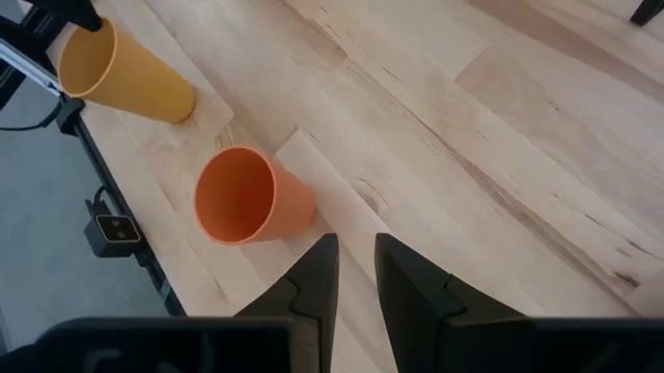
Looking at the picture, is the yellow-orange cup seen at (111, 73) to the right or to the left of the fingertips?

Left

OK, so which way does the orange-red cup seen at (254, 202) need to be slid to line up with the gripper, left or right in this view?

Right

If the gripper moves 10 cm straight forward, do its fingertips overshoot the position level with the orange-red cup seen at (254, 202)? Reply YES or NO.

NO

Compared to the orange-red cup seen at (254, 202), is the yellow-orange cup seen at (111, 73) down or up on screen?

Up

